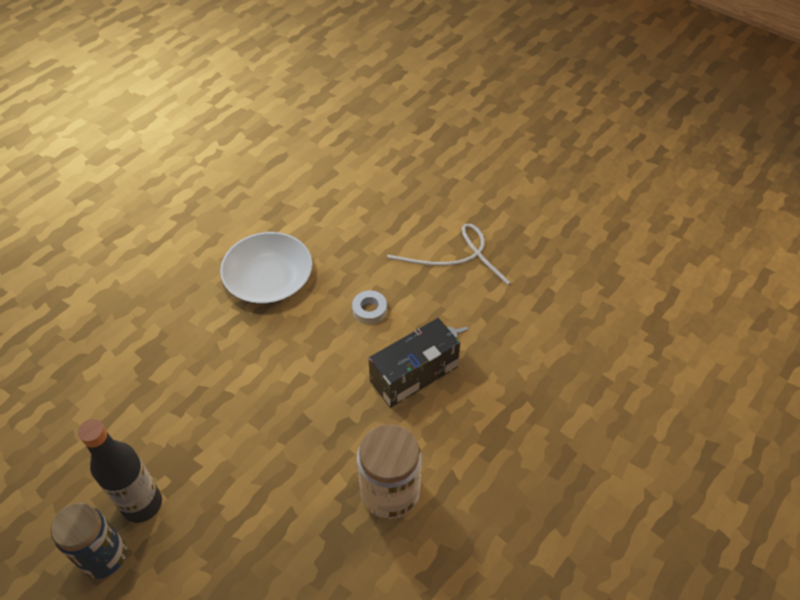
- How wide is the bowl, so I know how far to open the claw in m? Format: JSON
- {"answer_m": 0.158}
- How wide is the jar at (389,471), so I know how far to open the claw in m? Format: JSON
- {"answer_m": 0.083}
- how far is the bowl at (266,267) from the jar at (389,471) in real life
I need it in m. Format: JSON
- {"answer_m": 0.522}
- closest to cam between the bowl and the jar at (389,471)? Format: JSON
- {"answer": "jar"}
